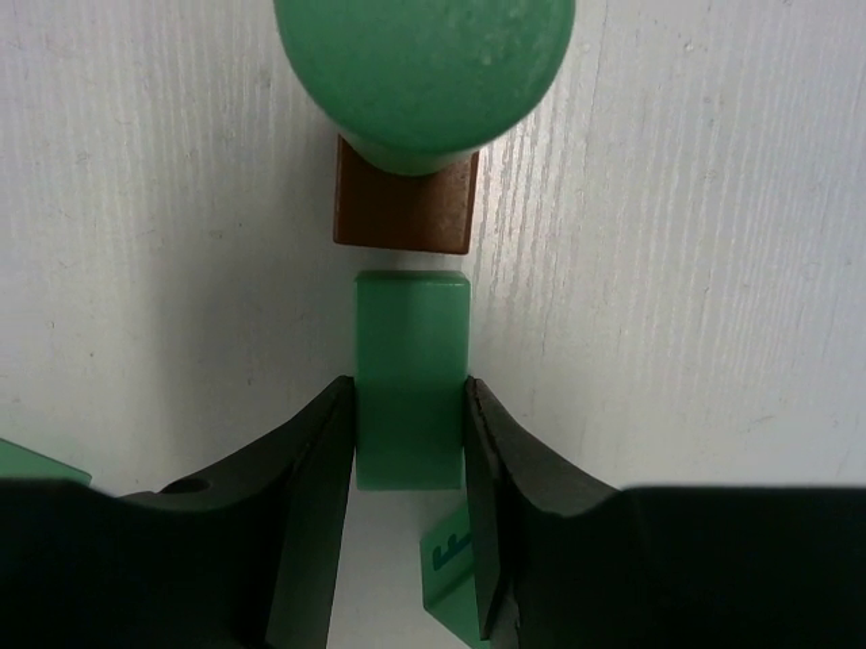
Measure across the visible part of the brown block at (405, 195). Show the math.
Physical size ≈ 2.9 cm
Endpoints: (335, 188), (473, 203)
Apparent size = sqrt((473 - 335)^2 + (203 - 188)^2) = 139 px
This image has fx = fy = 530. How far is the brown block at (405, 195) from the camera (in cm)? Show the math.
Depth = focal length * physical size / apparent size = 530 * 2.9 / 139 = 11.1 cm
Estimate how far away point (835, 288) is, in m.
0.15
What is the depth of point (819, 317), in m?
0.16
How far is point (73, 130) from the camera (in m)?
0.13
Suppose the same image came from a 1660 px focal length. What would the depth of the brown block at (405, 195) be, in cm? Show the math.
Depth = focal length * physical size / apparent size = 1660 * 2.9 / 139 = 34.6 cm
